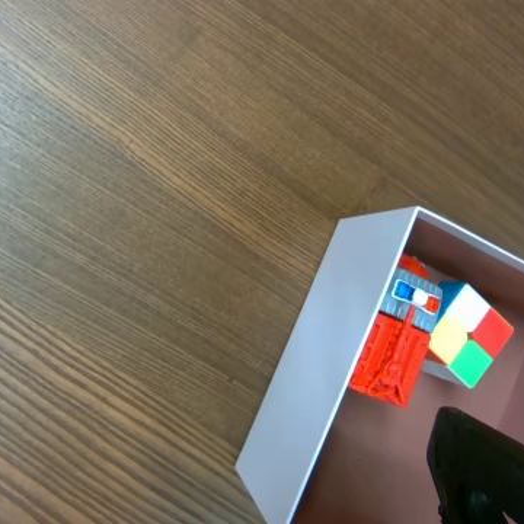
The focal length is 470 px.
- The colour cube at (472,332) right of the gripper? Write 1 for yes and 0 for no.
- 1
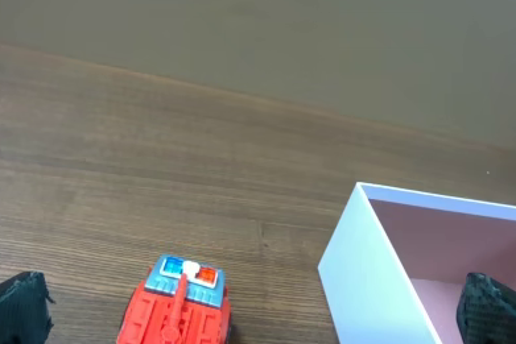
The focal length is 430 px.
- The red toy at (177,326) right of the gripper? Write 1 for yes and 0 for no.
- 0
